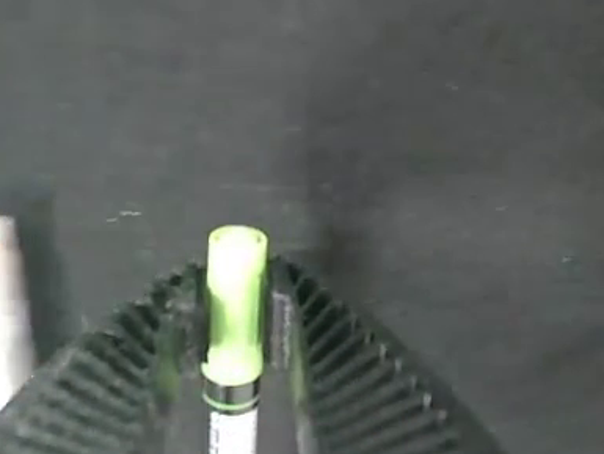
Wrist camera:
Find the distance between pixel x=284, y=88 and the camera. Measure in centimetres. Just the number.
13.4

Say the depth of pixel x=170, y=71. Measure in centimetres. Just the number.
13.3

Compare pixel x=560, y=24 with pixel x=465, y=351: which one is closer to the camera?
pixel x=560, y=24

